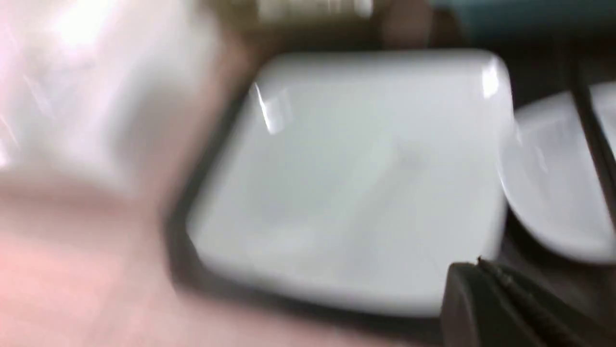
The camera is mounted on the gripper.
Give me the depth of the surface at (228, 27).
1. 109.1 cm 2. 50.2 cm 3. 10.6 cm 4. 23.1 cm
2.
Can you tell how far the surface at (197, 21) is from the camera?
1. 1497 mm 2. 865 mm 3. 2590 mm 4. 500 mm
4.
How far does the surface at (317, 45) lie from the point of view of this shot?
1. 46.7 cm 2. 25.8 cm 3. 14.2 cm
1.
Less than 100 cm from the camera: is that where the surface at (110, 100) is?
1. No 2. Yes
2.
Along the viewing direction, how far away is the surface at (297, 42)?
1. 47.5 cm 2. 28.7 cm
1.
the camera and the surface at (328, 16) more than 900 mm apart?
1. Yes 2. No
2.
